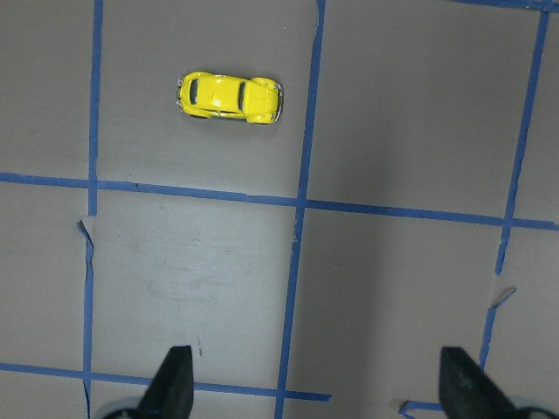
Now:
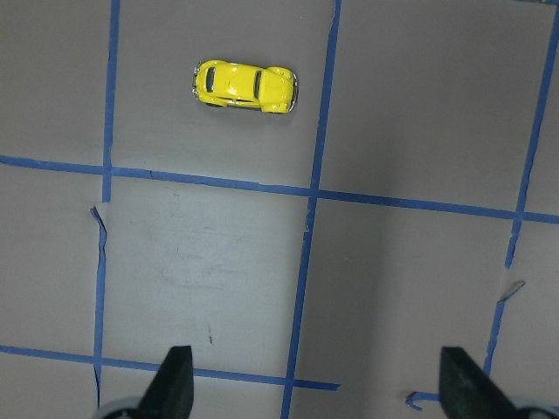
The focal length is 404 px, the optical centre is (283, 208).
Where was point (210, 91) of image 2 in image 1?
[193, 103]
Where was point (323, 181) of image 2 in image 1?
[310, 190]
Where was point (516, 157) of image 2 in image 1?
[504, 163]
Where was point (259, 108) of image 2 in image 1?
[244, 119]
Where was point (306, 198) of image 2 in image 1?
[293, 208]
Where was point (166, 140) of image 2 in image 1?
[151, 152]
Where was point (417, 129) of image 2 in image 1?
[403, 137]
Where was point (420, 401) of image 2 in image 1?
[413, 411]
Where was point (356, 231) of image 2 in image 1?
[345, 241]
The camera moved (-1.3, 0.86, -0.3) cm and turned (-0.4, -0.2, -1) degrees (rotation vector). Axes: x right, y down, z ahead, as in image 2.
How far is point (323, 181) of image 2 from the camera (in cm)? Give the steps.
In image 1: (310, 190)
Lens distortion: small
Corrected for the turn = (310, 190) rotated by (0.4, 0.2, 1) degrees = (312, 188)
Parallax in x = 312 − 323 = -11 px
Pixels from centre = 312 − 283 = 29 px
Depth = (focal length × move right − pixels from centre × move ahead) / parallax = (404 × (-1.3) − 29 × (-0.3)) / (-11) = (-525.2 − (-8.7)) / (-11) = -516.5 / (-11) = 47.0 cm
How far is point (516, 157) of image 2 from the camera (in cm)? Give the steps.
In image 1: (504, 163)
Lens distortion: small
Corrected for the turn = (504, 163) rotated by (0.4, 0.2, 1) degrees = (507, 164)
Parallax in x = 507 − 516 = -9 px, too small to triangulate
Estimated depth ≈ 46.3 cm
